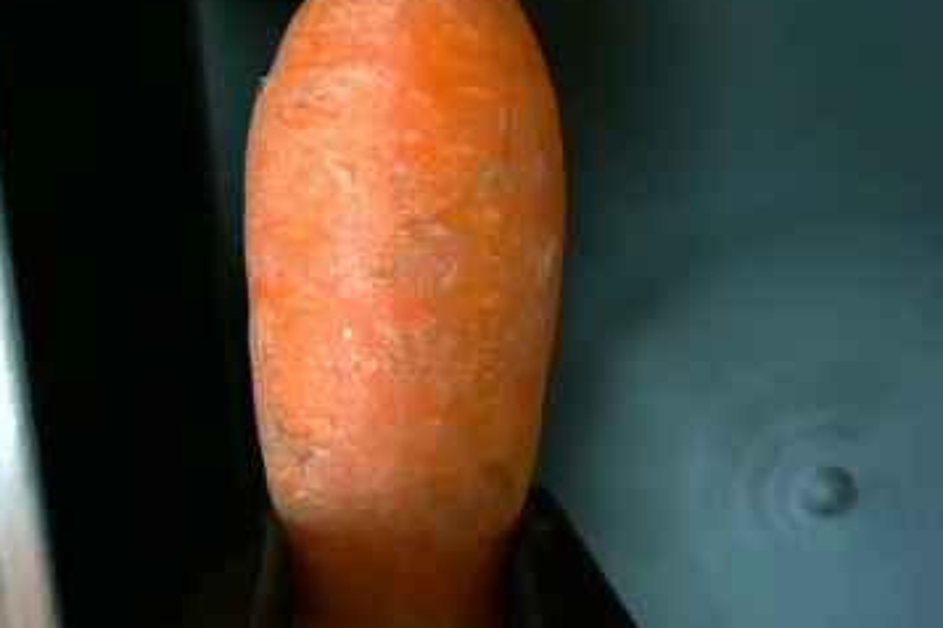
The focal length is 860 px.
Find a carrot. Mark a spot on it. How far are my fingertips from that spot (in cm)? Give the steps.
Where the fingertips would meet: at (387, 530), depth ≈ 9.5 cm
Carrot: at (402, 143), depth ≈ 7.0 cm
Forward = object depth - fingertip depth = 7.0 - 9.5 = -2.5 cm
Right of the fingertips ≈ 0.1 cm
Down from the fingertips ≈ -4.0 cm
Total distance = √(forward² + right² + down²) = √((-2.5)² + 0.1² + (-4.0)²) = 4.7 cm
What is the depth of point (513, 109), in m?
0.073
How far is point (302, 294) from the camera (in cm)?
7.3
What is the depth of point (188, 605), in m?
0.066
